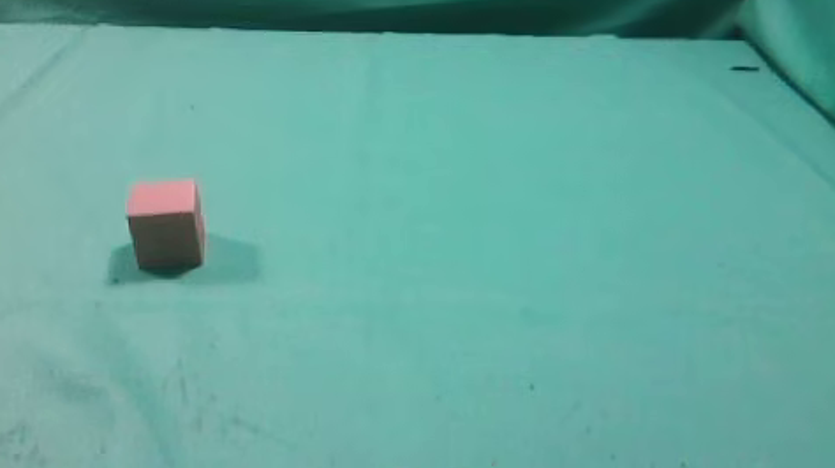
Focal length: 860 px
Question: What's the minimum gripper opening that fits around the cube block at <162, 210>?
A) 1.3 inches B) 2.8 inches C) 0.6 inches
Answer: A)

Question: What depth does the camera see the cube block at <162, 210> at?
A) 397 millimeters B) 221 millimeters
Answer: A)

